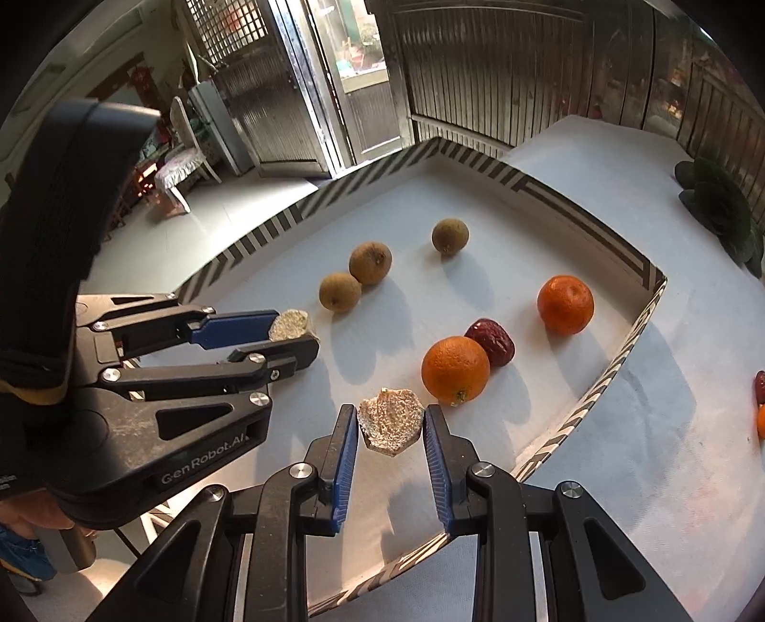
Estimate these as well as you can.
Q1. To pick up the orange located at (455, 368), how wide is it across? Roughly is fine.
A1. 3 cm.

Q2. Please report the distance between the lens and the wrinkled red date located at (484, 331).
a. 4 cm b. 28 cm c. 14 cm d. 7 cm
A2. c

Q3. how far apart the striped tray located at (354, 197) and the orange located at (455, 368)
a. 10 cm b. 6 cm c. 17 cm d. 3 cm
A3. c

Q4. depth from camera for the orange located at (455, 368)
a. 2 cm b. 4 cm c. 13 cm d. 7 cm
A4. c

